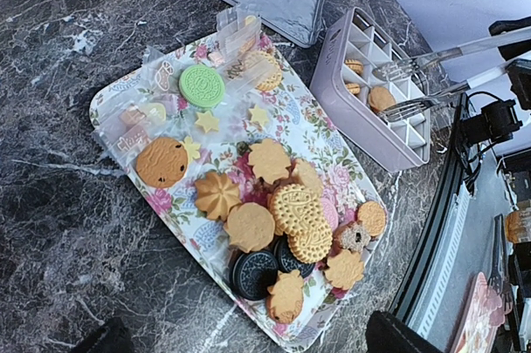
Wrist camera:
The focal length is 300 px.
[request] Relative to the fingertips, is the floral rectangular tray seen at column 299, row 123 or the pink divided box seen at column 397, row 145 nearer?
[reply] the floral rectangular tray
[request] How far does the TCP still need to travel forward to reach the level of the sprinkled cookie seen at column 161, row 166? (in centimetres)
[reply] 15.2 cm
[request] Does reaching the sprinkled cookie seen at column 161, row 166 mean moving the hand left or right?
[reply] left
